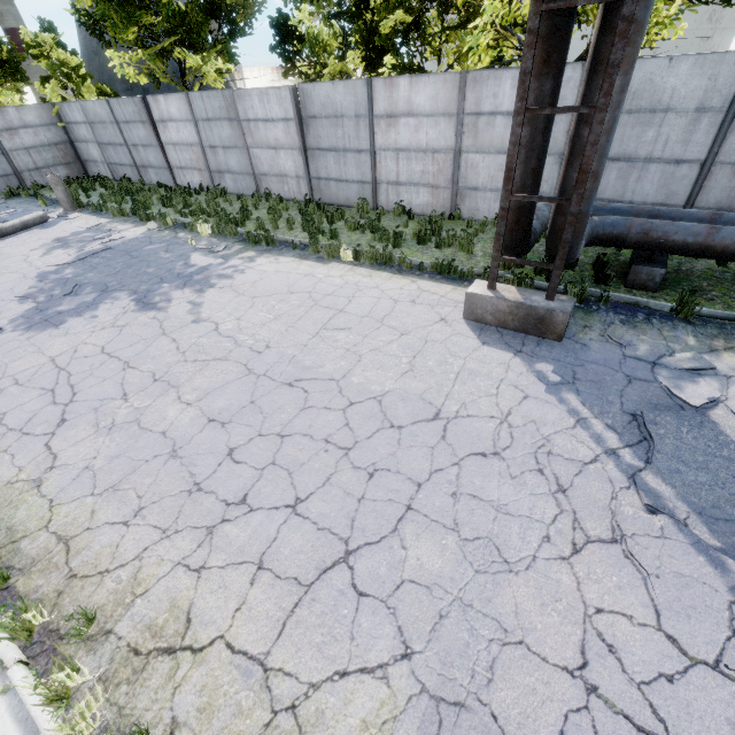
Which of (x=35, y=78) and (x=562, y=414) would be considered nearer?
(x=562, y=414)

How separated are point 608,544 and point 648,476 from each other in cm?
108

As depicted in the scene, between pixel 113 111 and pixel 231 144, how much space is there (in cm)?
774

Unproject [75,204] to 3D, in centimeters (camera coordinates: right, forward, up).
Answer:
(-1262, 1587, 702)

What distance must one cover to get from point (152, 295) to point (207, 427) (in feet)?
17.2

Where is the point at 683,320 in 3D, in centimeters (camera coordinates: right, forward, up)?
(568, 659, 83)

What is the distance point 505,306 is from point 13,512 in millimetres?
7504

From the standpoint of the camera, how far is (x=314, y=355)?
6.47 meters

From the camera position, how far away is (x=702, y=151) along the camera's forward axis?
26.3ft

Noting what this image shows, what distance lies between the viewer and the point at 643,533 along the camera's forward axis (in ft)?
12.0

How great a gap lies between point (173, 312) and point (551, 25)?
26.5 feet

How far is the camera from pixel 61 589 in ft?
11.9

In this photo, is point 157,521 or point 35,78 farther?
point 35,78

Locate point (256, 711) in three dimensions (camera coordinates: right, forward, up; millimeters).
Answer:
(-856, 2840, -2658)

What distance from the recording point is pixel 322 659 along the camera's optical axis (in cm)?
307

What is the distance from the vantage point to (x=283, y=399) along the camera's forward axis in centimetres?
563

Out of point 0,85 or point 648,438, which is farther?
point 0,85

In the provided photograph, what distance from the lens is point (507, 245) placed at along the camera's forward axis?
6.75 metres

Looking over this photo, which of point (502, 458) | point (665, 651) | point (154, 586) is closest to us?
point (665, 651)

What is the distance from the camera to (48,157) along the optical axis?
20484 mm

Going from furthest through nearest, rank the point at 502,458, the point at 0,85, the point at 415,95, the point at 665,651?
the point at 0,85 > the point at 415,95 > the point at 502,458 > the point at 665,651

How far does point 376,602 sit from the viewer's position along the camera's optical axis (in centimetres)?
338

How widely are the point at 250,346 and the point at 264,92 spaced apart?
430 inches
